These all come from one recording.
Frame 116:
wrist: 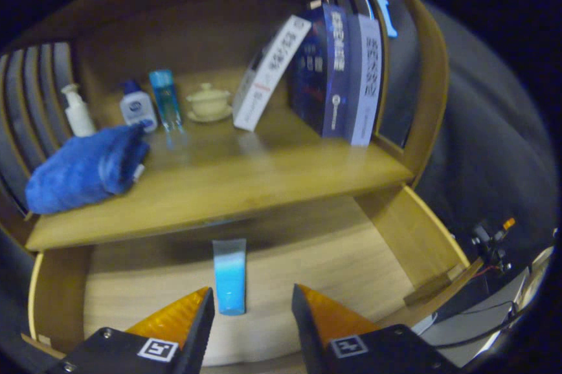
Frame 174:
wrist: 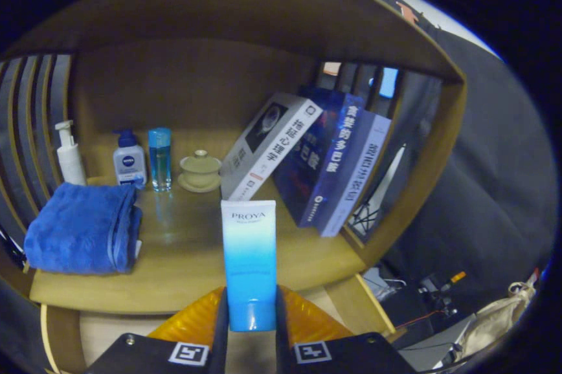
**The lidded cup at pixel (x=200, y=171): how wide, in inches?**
3 in.

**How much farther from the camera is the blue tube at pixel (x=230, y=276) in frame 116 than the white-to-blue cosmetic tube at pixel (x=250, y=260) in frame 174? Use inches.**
4 in.

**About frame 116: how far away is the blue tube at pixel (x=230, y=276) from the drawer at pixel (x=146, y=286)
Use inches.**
5 in.

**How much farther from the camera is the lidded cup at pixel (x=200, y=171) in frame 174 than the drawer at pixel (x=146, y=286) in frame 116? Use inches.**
4 in.

